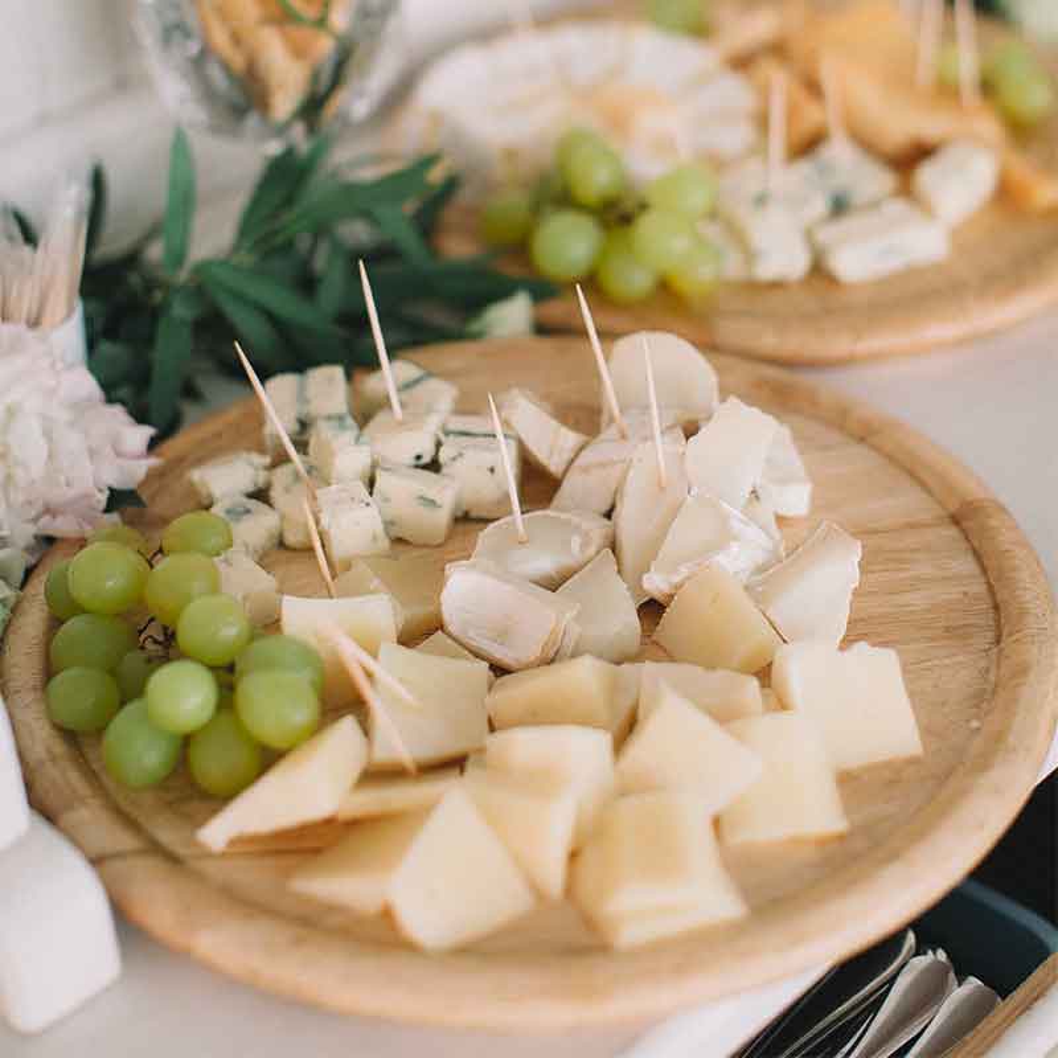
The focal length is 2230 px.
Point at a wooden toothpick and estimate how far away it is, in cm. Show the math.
Location: (380, 345)
Edge pixels: (360, 262), (400, 421)
Apparent size = √((400 - 360)² + (421 - 262)²) = 164 px
Physical size ≈ 5.7 cm
Depth = focal length × physical size / apparent size = 2230 × 5.7 / 164 = 77.5 cm
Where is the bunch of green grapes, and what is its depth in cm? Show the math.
Location: (172, 661)
Edge pixels: (72, 558), (265, 762)
Apparent size = √((265 - 72)² + (762 - 558)²) = 281 px
Physical size ≈ 8.6 cm
Depth = focal length × physical size / apparent size = 2230 × 8.6 / 281 = 68.2 cm
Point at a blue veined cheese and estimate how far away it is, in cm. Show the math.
Location: (880, 242)
Edge pixels: (817, 250), (947, 232)
Apparent size = √((947 - 817)² + (250 - 232)²) = 131 px
Physical size ≈ 5.5 cm
Depth = focal length × physical size / apparent size = 2230 × 5.5 / 131 = 93.6 cm
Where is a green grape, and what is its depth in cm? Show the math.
Location: (139, 747)
Edge pixels: (122, 708), (156, 784)
Apparent size = √((156 - 122)² + (784 - 708)²) = 83 px
Physical size ≈ 2.5 cm
Depth = focal length × physical size / apparent size = 2230 × 2.5 / 83 = 67.2 cm
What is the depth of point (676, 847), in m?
0.627
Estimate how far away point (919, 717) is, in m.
0.699
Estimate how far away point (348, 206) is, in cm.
88.1
